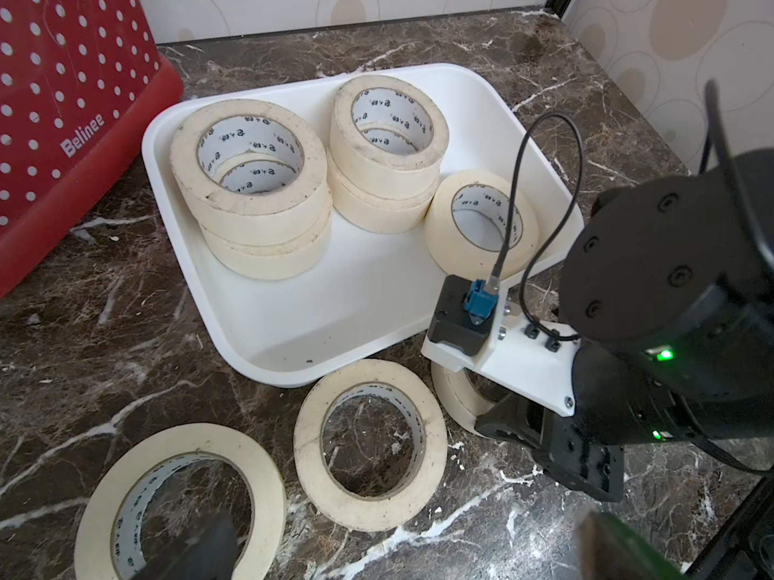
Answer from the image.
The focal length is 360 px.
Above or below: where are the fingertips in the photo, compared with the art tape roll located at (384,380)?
Below.
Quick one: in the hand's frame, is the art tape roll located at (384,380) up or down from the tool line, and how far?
Down by 8 cm.
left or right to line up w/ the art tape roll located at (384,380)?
Left.
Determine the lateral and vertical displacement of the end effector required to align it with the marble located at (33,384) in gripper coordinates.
Left by 27 cm, then down by 7 cm.
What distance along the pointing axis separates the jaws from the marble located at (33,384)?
16 cm.
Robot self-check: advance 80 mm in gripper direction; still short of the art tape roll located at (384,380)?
Yes.
